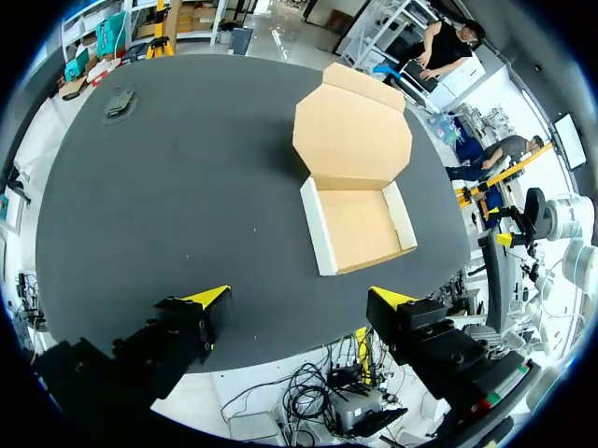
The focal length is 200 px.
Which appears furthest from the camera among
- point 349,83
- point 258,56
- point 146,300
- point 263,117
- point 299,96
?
point 258,56

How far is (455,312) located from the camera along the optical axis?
4.114 ft

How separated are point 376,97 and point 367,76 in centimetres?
4.1

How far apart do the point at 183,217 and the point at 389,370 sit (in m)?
1.62

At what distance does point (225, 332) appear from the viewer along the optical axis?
20.5 cm

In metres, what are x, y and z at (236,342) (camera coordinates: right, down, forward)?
(-0.081, 0.156, 0.206)

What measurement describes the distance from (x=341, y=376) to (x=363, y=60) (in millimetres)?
3609

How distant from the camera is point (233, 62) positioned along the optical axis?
37.5 centimetres

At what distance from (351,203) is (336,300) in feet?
0.55

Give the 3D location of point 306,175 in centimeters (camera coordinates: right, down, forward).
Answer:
(1.1, -7.3, 32.9)

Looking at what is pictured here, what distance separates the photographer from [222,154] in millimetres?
283

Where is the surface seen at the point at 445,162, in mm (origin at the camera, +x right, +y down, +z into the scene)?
(2414, -942, 2555)

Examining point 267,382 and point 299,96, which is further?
point 267,382

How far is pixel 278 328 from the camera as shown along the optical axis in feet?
0.76

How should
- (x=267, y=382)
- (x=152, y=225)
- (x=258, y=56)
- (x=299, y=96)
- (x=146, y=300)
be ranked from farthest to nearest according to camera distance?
(x=258, y=56), (x=267, y=382), (x=299, y=96), (x=152, y=225), (x=146, y=300)

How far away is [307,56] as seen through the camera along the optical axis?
2.06 metres

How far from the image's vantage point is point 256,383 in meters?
0.68

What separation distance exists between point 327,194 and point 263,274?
6.65 inches

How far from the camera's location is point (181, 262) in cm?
21.3

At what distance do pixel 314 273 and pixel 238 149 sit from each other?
8.95 inches

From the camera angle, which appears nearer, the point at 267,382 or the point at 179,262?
the point at 179,262

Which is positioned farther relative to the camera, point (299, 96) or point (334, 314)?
point (299, 96)

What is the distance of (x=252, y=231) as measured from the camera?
264mm
